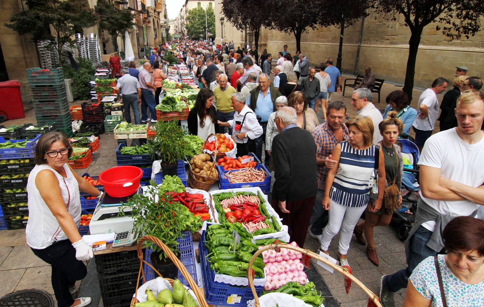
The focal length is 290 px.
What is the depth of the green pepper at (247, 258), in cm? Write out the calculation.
Edges: (238, 254), (264, 264)
Physical size ≈ 25.4 cm
Apparent size = √((264 - 238)² + (264 - 254)²) = 28 px
Distance from the camera = focal length · physical size / apparent size = 290 · 25.4 / 28 = 263.1 cm
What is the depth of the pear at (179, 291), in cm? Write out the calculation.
Edges: (180, 282), (175, 302)
Physical size ≈ 16.3 cm
Apparent size = √((180 - 175)² + (302 - 282)²) = 21 px
Distance from the camera = focal length · physical size / apparent size = 290 · 16.3 / 21 = 225.1 cm
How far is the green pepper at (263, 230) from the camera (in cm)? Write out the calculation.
Edges: (252, 234), (274, 228)
Physical size ≈ 25.8 cm
Apparent size = √((274 - 252)² + (234 - 228)²) = 23 px
Distance from the camera = focal length · physical size / apparent size = 290 · 25.8 / 23 = 325.3 cm
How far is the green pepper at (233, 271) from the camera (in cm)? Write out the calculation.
Edges: (219, 269), (246, 273)
Physical size ≈ 23.3 cm
Apparent size = √((246 - 219)² + (273 - 269)²) = 27 px
Distance from the camera = focal length · physical size / apparent size = 290 · 23.3 / 27 = 250.3 cm
